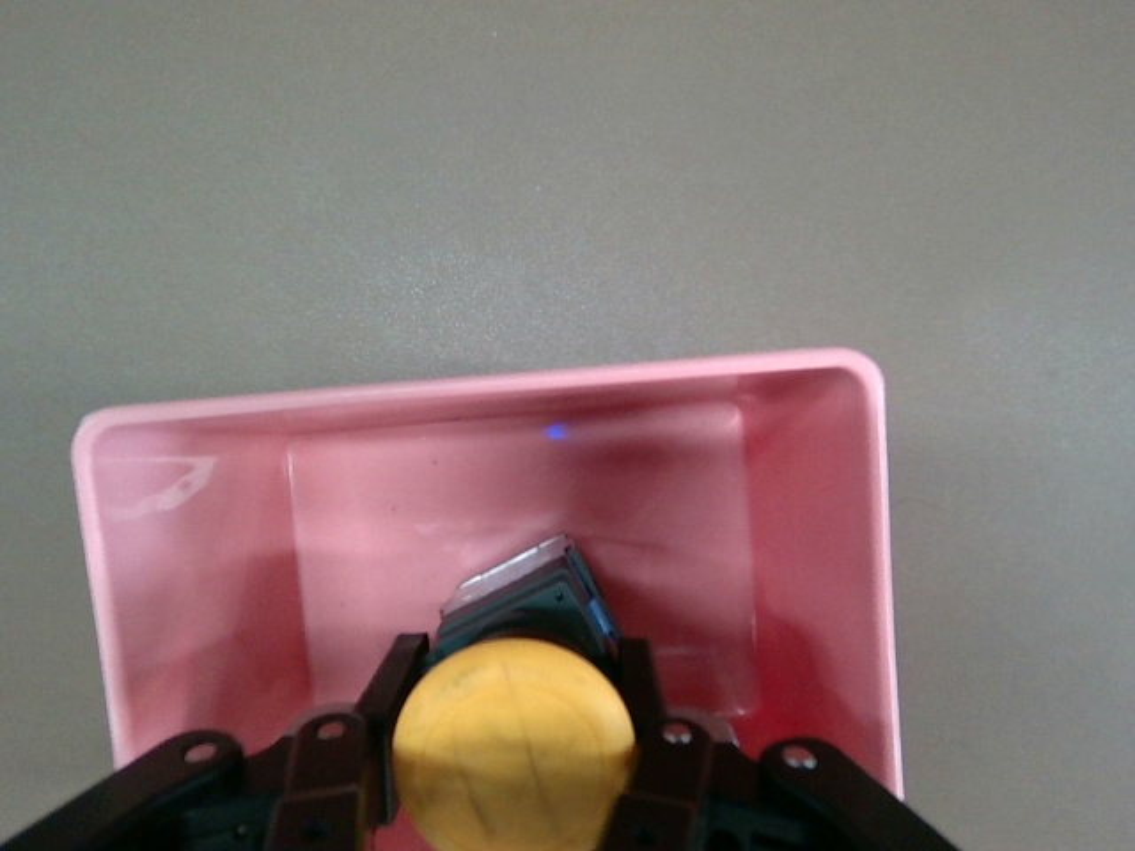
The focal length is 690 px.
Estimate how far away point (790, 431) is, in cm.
16.0
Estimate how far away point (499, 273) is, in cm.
18.8
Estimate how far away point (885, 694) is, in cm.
12.7
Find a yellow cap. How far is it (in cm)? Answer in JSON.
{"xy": [515, 734], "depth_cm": 10.6}
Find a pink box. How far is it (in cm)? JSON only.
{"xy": [277, 532], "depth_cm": 17.9}
